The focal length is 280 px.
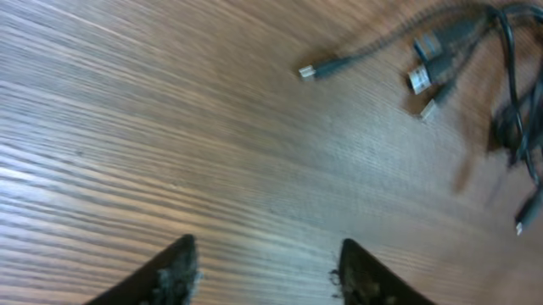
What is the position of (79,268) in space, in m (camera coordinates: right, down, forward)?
(-0.112, 0.067, 0.158)

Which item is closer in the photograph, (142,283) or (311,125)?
(142,283)

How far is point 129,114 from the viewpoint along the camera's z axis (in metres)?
0.134

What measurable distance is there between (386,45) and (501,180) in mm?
188

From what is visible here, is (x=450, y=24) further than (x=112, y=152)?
Yes

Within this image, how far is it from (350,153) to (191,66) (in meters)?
0.113

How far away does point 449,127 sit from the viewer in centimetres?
20.2

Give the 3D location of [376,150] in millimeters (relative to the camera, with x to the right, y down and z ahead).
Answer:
(72, -2, 189)

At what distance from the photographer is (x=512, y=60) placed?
0.189m

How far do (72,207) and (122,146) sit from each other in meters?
0.043

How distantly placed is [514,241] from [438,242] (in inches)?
4.67

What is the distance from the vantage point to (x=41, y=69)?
117mm

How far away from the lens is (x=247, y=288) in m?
0.204

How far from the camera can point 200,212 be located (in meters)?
0.167

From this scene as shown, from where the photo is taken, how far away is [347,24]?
149mm

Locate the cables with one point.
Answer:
(512, 92)

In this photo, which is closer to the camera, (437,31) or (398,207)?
(437,31)

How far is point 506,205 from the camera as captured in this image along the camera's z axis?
26.6 centimetres
